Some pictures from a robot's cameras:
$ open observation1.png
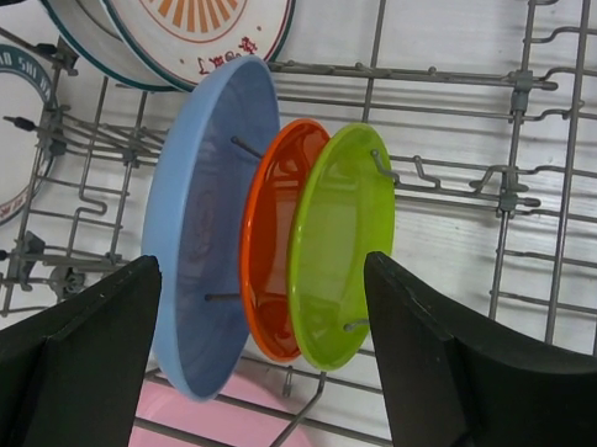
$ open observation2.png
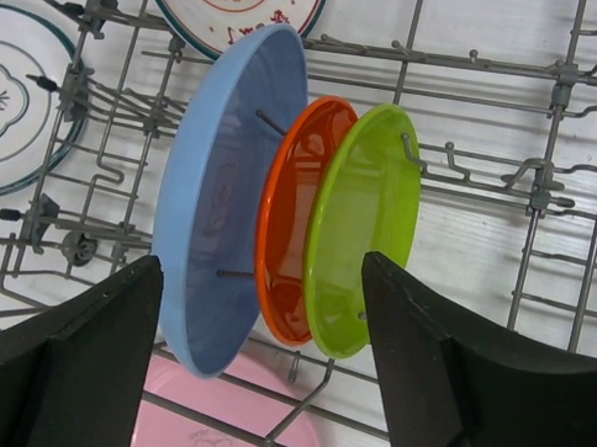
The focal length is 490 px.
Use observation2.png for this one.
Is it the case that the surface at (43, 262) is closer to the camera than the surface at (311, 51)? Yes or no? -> no
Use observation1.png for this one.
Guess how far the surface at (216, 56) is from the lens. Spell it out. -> fourteen inches
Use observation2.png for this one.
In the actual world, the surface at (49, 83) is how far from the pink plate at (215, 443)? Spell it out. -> fourteen inches
